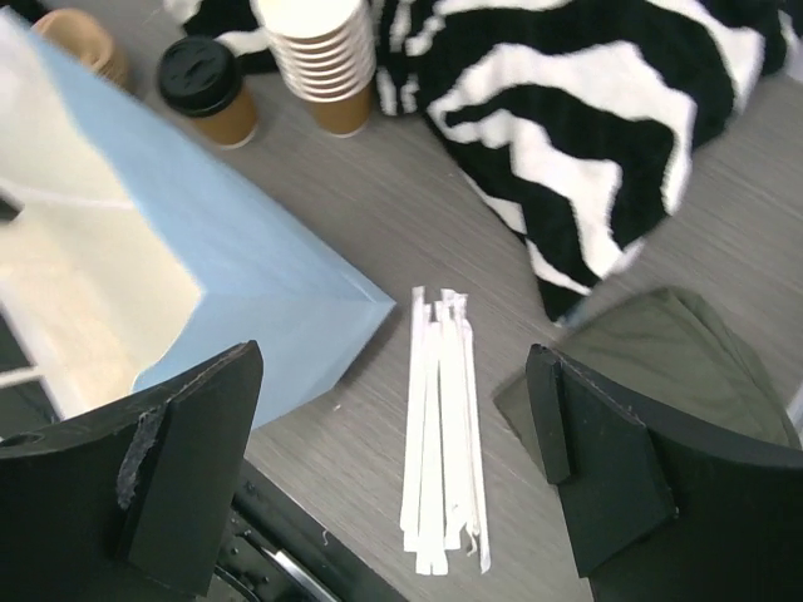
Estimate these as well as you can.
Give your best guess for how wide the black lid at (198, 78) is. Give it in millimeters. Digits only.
80

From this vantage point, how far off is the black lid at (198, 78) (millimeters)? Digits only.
476

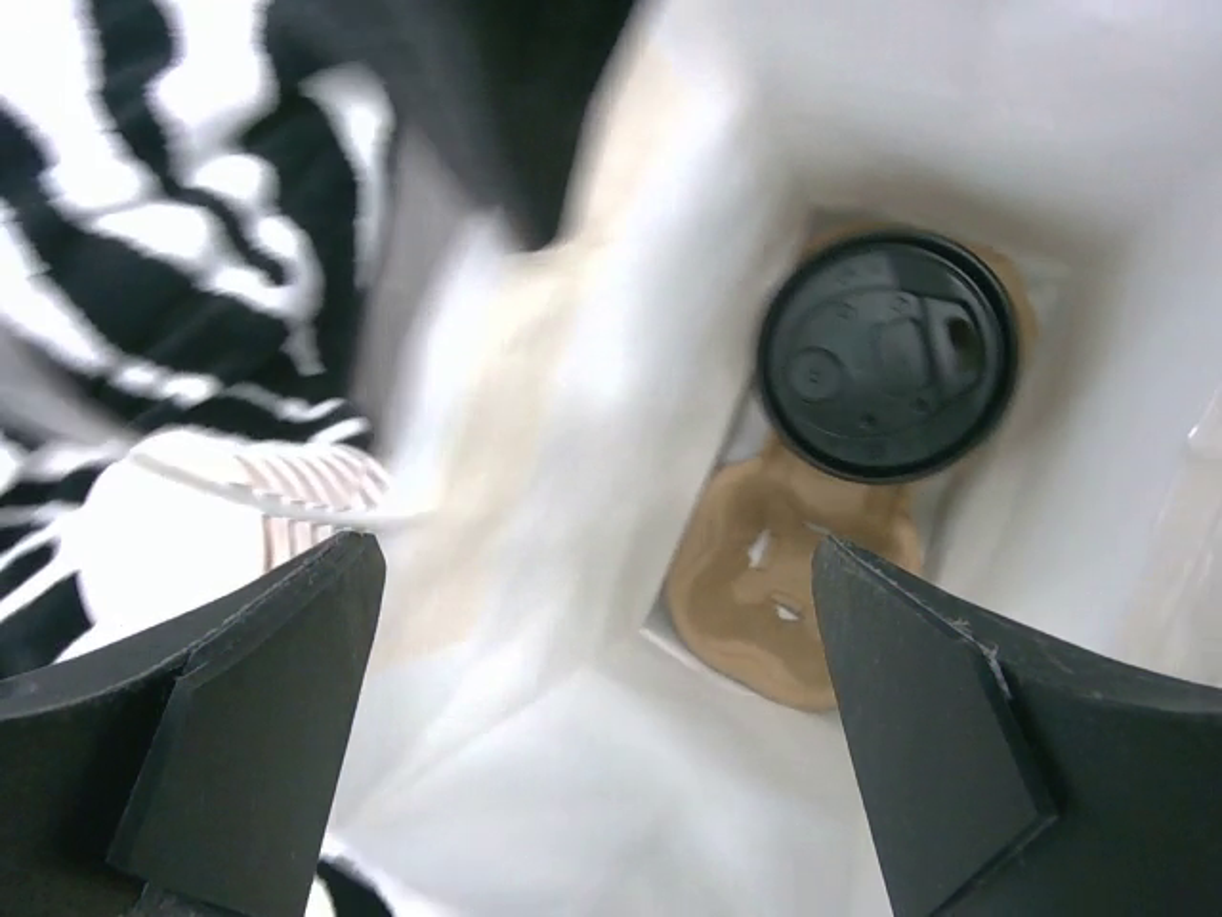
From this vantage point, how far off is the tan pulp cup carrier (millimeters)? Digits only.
360

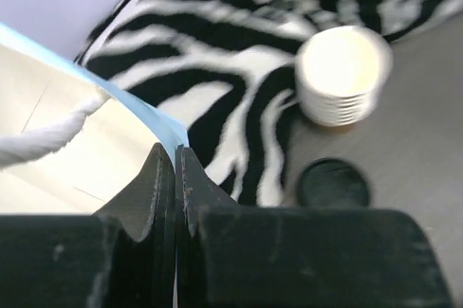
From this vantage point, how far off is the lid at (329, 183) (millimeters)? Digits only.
448

